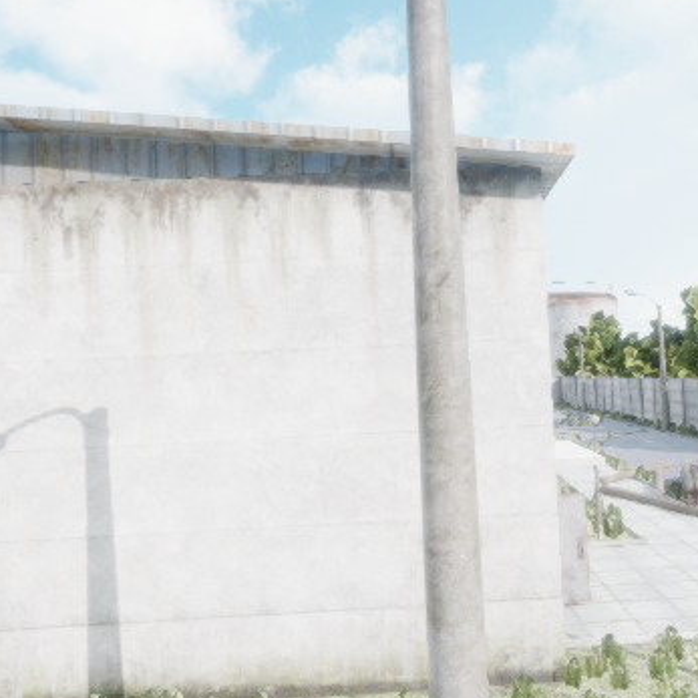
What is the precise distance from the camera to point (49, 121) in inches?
400

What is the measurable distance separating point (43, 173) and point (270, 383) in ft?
15.5

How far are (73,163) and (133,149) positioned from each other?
936 mm

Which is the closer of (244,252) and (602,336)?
(244,252)

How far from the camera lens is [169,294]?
409 inches

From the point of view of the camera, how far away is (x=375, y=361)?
9.97 metres

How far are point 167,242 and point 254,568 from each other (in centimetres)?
515

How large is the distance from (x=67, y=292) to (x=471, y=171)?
21.2ft

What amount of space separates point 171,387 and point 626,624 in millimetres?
9057

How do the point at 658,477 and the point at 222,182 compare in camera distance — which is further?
the point at 658,477

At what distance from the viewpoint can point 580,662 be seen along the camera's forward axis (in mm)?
9581

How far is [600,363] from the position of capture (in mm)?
69188

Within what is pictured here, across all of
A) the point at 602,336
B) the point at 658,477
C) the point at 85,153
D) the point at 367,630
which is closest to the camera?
the point at 367,630

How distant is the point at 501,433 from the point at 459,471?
569cm

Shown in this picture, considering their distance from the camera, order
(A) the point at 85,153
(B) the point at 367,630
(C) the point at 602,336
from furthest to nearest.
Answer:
(C) the point at 602,336 > (A) the point at 85,153 > (B) the point at 367,630

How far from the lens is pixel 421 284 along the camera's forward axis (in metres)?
4.41

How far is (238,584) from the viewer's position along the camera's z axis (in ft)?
33.0

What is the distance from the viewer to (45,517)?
10456mm

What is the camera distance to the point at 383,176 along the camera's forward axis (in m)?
10.1

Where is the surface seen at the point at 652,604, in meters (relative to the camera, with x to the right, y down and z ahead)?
(6.10, 5.13, 12.05)

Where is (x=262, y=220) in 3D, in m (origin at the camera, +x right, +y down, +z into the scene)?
(-1.26, -1.98, 10.27)

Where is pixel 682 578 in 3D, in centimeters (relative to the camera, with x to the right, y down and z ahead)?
(747, 513, 1335)
